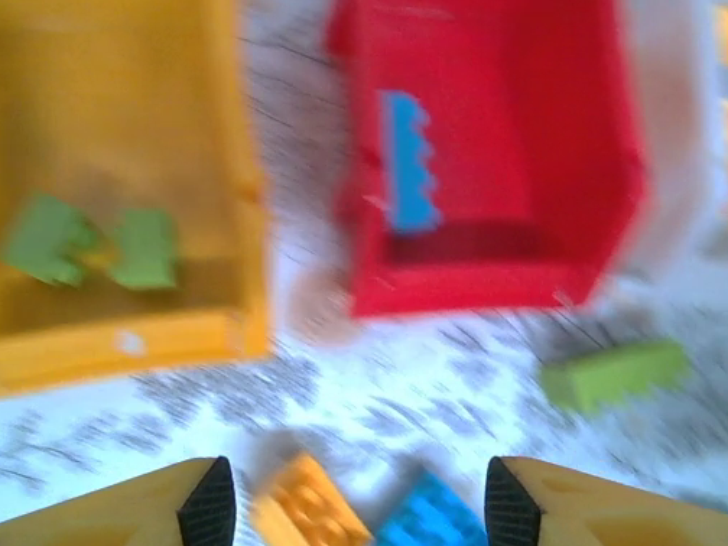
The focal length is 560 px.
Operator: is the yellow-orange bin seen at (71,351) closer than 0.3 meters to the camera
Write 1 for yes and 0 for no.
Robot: 1
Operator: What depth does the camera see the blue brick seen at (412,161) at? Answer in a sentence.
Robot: Its depth is about 0.258 meters.
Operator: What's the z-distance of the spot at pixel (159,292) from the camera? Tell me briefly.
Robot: Estimated at 0.253 meters.
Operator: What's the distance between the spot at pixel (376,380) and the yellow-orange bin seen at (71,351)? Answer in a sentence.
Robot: The distance is about 0.135 meters.
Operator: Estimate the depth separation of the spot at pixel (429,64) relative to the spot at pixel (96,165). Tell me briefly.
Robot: By about 0.046 meters.
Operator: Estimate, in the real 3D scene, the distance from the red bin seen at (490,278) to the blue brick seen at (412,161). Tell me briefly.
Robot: approx 0.064 meters
